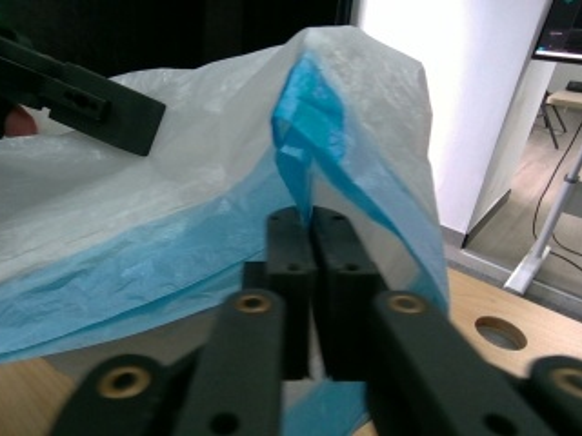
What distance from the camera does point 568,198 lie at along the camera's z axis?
158.2cm

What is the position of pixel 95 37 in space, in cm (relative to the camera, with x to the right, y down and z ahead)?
(-58.1, -53.8, 113.7)

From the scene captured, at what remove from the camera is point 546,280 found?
5.364 feet

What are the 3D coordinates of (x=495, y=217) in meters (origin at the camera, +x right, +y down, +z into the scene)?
(1.055, -0.005, 2.097)

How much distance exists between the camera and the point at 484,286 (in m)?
0.502

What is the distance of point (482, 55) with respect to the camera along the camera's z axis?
1521mm

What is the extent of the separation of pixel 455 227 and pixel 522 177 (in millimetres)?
1221

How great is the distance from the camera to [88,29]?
3.647 ft

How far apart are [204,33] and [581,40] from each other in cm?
132.2

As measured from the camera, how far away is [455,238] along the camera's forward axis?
1783 millimetres

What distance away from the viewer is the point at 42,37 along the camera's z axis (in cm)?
102.8

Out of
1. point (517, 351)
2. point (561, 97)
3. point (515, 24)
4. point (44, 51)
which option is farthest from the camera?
point (515, 24)

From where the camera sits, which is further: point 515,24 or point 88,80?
point 515,24

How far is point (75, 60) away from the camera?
1.115 meters

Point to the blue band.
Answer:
(304, 117)

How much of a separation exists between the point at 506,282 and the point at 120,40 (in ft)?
5.399

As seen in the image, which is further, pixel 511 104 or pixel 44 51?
pixel 511 104

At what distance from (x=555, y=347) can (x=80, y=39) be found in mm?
1293
